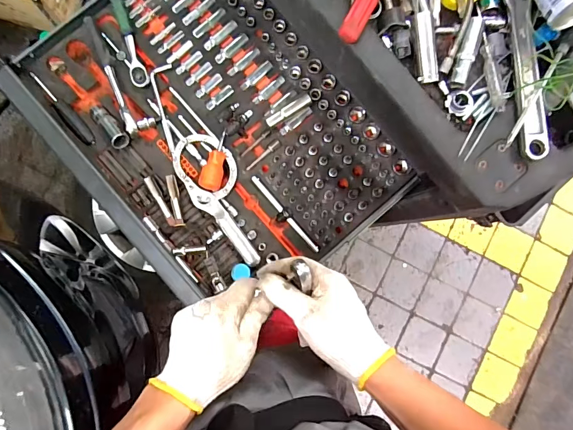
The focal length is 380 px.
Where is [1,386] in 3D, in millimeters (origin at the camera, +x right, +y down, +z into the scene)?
(-381, 230, 505)

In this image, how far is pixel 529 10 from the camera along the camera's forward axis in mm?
437

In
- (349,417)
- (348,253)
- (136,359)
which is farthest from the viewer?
(348,253)

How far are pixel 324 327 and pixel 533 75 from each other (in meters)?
0.371

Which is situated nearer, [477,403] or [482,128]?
[482,128]

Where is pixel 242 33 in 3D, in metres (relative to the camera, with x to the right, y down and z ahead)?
(-0.072, -0.292, 0.610)

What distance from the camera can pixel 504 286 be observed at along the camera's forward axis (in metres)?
1.419

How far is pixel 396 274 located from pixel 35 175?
4.491 ft

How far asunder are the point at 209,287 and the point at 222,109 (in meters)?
0.282

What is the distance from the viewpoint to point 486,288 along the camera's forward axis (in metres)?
1.417

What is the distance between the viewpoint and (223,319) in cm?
39.7

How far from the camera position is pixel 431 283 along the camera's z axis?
140.9 cm

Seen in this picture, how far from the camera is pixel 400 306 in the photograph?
1.391m

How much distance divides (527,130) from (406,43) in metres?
0.169

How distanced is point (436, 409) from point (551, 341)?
4.642 feet

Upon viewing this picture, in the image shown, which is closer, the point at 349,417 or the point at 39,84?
the point at 349,417

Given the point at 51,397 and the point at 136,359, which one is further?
the point at 136,359

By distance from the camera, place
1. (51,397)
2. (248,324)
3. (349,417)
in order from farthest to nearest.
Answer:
(51,397)
(349,417)
(248,324)

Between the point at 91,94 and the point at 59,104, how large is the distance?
0.049m

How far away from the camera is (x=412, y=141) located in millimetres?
464

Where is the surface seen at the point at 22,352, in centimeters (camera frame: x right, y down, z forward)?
(-36.3, 18.9, 51.9)

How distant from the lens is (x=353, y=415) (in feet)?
1.511

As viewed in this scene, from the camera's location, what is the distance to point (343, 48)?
1.481 feet
